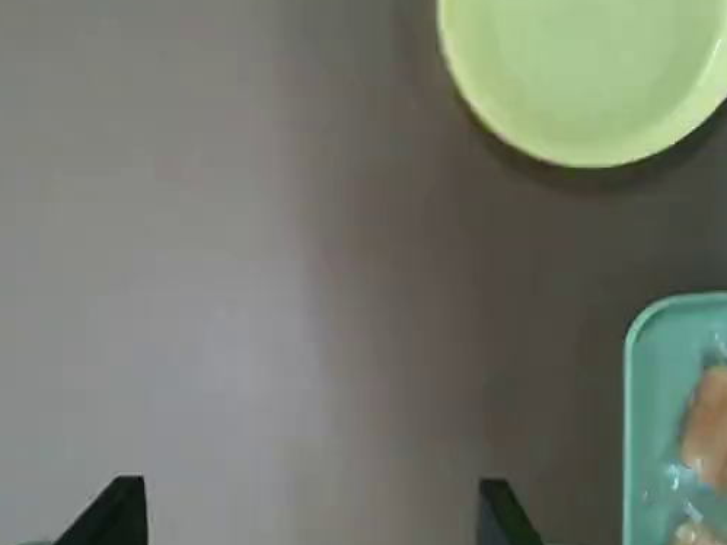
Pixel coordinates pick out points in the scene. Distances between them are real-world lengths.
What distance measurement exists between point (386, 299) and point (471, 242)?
0.065 m

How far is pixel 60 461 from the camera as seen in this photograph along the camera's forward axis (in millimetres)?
371

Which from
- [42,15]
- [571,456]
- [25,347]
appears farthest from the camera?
[571,456]

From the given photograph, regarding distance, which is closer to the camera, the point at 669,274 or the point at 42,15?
the point at 42,15

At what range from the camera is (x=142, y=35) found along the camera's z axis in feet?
1.121

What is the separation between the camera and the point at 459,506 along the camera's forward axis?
0.385 metres

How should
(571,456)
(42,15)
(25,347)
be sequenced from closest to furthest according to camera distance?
1. (42,15)
2. (25,347)
3. (571,456)

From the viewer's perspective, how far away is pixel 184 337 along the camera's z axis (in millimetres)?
364

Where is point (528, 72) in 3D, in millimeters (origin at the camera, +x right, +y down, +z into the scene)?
(99, -121, 351)

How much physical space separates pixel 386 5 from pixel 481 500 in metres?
0.304

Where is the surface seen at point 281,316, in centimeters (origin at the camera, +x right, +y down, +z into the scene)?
(-5.3, 2.9, 36.5)

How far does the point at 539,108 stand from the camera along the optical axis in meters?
0.354

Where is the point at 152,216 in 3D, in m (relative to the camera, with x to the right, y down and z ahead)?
(-0.133, -0.035, 0.354)

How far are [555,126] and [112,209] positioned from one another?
0.918 feet

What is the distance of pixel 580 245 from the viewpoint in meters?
0.368

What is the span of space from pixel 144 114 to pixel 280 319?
152 millimetres

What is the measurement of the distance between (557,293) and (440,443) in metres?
0.126

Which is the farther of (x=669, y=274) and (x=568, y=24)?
(x=669, y=274)

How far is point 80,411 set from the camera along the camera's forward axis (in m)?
0.367

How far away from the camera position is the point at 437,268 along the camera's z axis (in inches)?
14.41

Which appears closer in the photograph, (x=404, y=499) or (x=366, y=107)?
(x=366, y=107)

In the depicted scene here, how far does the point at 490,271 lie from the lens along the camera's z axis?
14.47 inches

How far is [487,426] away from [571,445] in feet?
0.198
